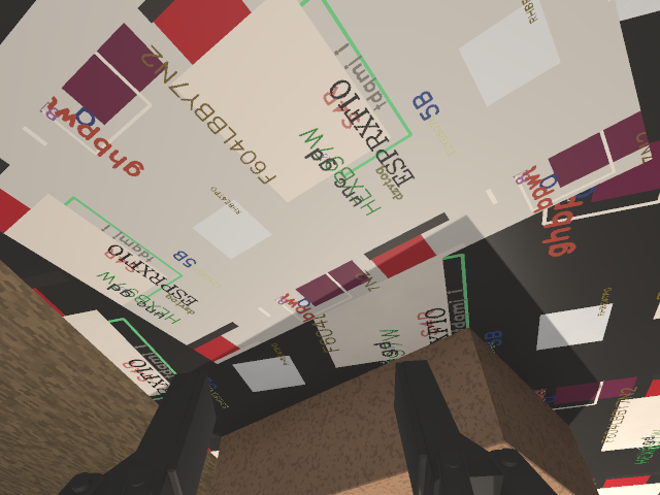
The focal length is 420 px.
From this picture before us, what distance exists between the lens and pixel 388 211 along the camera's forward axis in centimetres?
22.4

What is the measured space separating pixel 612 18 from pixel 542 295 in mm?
163

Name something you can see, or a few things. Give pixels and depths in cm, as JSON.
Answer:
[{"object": "box", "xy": [366, 439], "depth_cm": 29.2}]

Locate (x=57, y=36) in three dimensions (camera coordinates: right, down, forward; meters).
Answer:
(-0.107, -0.082, 0.165)

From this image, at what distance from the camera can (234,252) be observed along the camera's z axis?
24.2 centimetres

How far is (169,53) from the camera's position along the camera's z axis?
0.169 meters

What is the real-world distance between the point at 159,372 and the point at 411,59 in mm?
286

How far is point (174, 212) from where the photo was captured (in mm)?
223

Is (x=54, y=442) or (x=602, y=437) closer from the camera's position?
(x=602, y=437)

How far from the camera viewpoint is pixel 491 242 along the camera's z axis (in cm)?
23.9

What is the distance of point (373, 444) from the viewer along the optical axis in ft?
0.937

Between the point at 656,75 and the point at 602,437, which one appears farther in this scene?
the point at 602,437

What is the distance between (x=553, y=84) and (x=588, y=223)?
89mm

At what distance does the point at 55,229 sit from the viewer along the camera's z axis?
0.754ft

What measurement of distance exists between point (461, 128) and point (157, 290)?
0.654 ft

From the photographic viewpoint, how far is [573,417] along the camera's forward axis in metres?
0.381

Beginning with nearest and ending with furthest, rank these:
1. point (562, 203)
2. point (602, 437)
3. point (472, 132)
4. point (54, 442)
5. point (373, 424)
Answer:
point (472, 132)
point (562, 203)
point (373, 424)
point (602, 437)
point (54, 442)

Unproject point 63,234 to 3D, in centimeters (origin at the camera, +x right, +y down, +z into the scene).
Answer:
(-14.7, -0.7, 23.2)
